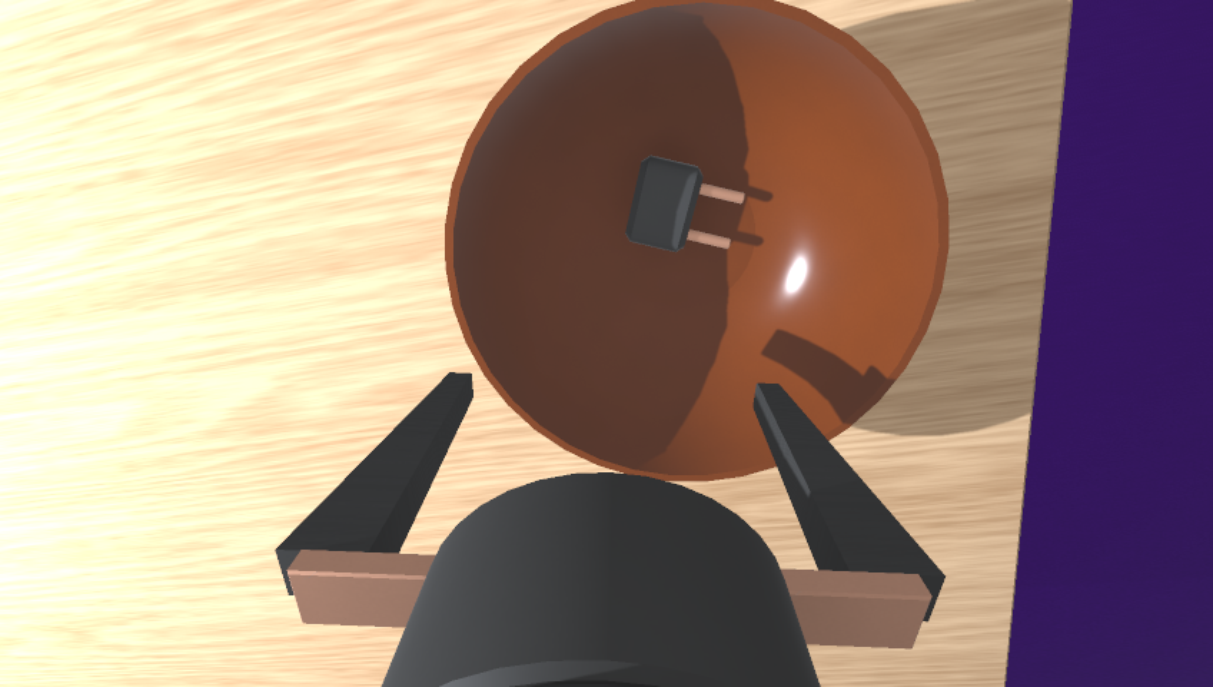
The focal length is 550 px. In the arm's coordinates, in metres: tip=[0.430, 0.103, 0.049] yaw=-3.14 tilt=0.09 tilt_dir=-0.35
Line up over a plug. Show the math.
Plug: at (671, 205)
Where the gripper would land: (629, 311)
Offset right in the picture ≈ 0.016 m
Offset up in the picture ≈ 0.051 m
Picture right, in the arm's axes = (cos(yaw), sin(yaw)) = (cos(-3.14), sin(-3.14)) = (-1.000, -0.002)
Picture up, in the arm's axes = (-sin(yaw), cos(yaw)) = (0.002, -1.000)
Move = offset right × picture right + offset up × picture up = 0.016 × (-1.000, -0.002) + 0.051 × (0.002, -1.000) = (-0.016, -0.051) m
New position = tip + move = (0.430, 0.103) + (-0.016, -0.051) = (0.414, 0.052) m
Distance to move = √((-0.016)² + (-0.051)²) = 0.053 m
Lined up to begin with (within 0.02 m)? 0.053 ≥ 0.02, so no
